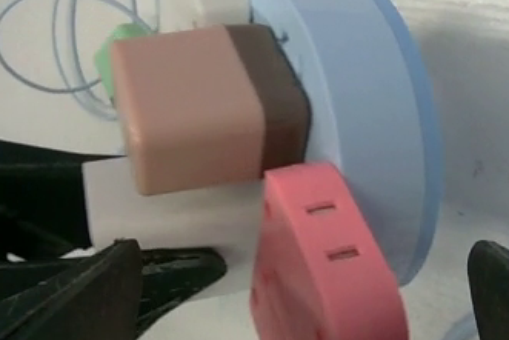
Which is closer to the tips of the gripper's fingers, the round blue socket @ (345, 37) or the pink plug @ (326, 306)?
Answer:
The pink plug
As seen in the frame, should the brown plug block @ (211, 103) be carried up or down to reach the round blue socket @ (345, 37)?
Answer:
Up
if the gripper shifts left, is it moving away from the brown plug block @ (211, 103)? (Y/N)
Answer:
N
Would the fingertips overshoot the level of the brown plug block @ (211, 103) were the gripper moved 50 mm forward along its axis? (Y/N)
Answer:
Y
